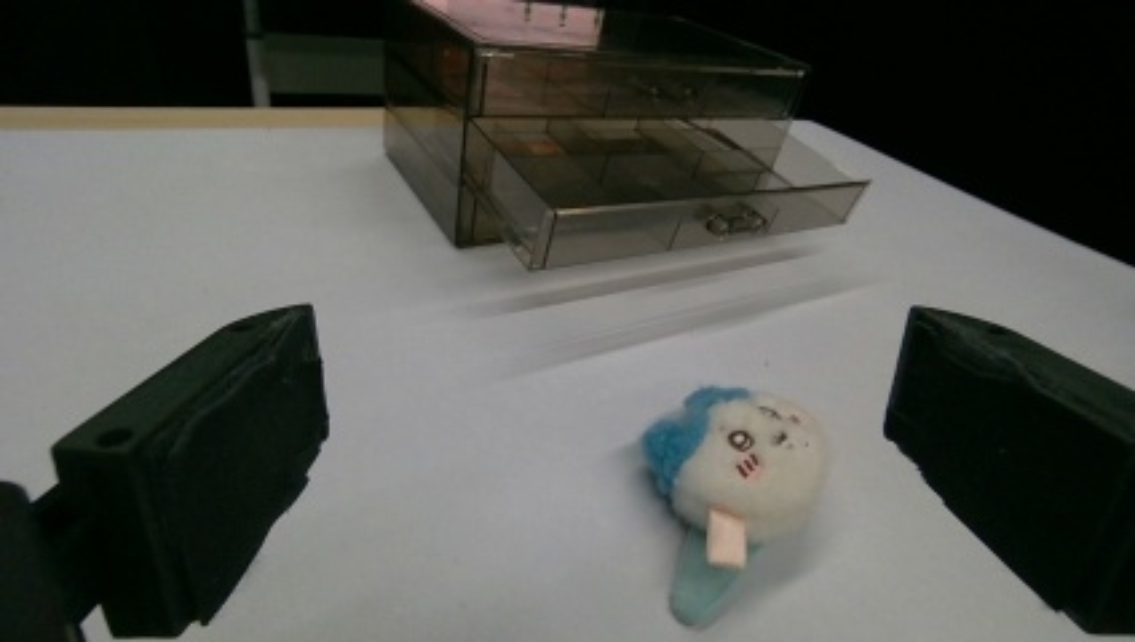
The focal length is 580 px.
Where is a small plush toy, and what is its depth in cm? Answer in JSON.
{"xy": [734, 450], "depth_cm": 18.8}
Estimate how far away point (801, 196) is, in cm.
31.6
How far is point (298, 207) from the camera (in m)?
0.315
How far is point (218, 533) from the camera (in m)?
0.066
